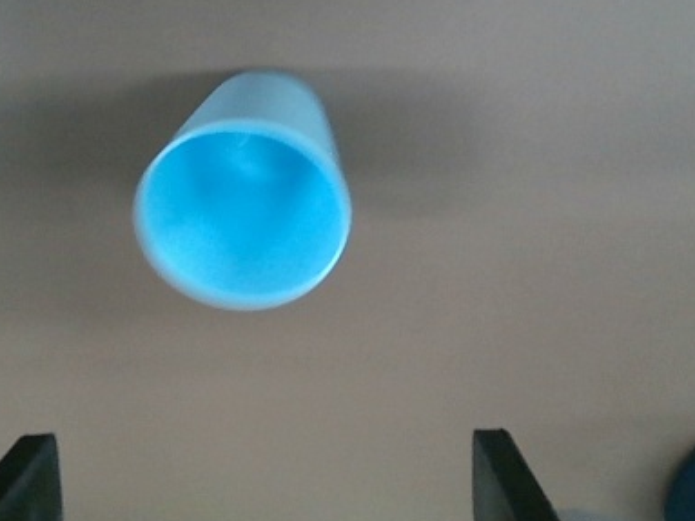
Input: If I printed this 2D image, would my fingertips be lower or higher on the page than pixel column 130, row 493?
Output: higher
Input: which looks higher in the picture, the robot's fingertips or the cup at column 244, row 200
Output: the cup at column 244, row 200
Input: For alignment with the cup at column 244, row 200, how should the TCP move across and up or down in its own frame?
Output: left 2.0 cm, then up 3.4 cm
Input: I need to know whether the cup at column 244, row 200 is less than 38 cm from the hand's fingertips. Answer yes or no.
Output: yes
